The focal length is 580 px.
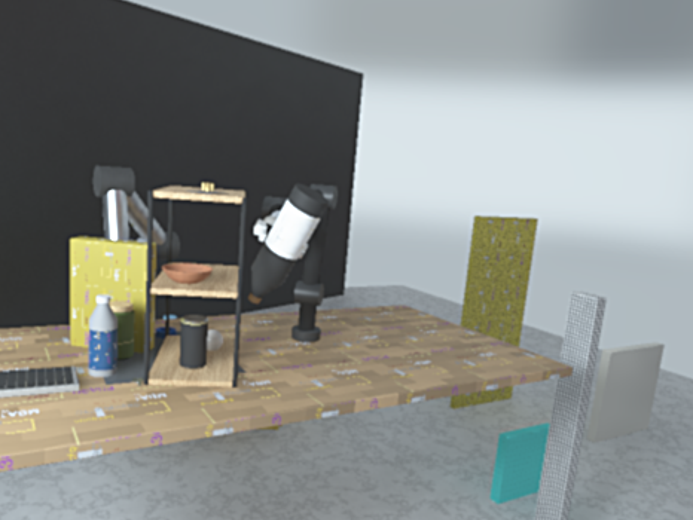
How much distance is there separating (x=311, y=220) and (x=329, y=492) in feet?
5.373

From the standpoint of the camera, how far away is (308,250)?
1.739 m

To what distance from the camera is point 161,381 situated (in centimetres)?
128.1

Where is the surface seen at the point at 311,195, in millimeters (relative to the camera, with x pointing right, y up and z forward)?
(-82, 148, 1322)

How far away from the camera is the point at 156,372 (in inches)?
52.19

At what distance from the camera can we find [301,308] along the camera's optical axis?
5.672ft

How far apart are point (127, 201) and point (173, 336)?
41.3 cm

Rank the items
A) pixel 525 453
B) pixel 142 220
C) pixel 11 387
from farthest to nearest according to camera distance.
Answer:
pixel 525 453, pixel 142 220, pixel 11 387

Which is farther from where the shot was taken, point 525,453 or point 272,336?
point 525,453

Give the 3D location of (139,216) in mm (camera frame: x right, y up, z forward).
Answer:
(-617, 131, 1675)

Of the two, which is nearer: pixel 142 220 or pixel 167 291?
pixel 167 291

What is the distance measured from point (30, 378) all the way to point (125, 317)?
26.5cm

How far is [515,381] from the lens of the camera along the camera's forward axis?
5.253 ft

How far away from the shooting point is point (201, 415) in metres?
1.146

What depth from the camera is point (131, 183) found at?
1.598m

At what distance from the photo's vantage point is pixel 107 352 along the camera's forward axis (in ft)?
4.235

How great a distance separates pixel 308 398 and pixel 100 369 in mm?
487
